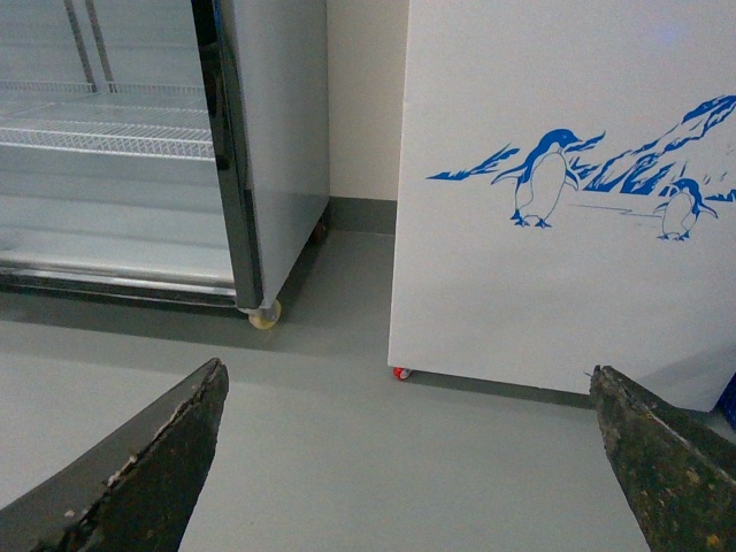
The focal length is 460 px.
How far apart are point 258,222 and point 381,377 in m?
0.366

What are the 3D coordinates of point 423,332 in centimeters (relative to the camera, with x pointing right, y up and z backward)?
(8.6, -7.7, -70.5)

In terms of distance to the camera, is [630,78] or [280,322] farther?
[280,322]

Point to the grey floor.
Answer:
(346, 461)

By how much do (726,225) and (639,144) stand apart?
146 millimetres

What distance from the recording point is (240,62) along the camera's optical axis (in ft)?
1.872

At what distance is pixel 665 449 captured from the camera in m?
0.077

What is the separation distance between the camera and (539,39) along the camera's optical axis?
0.481 metres

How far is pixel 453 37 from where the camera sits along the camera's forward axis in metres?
0.491

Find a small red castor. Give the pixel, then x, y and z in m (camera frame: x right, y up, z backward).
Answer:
[401, 373], at (0.060, -0.159, -0.807)

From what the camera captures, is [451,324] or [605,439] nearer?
[605,439]

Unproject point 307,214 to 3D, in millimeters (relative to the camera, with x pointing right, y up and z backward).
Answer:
(-130, 148, -995)

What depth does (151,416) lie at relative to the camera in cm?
7.6

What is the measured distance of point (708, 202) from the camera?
0.522 metres

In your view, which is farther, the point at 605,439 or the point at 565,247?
the point at 565,247

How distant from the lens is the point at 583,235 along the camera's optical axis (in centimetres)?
57.7

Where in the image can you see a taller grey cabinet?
[277,138]

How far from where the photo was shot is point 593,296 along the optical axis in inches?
24.17

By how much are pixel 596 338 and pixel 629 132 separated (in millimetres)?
285

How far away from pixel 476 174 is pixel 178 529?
0.543 meters
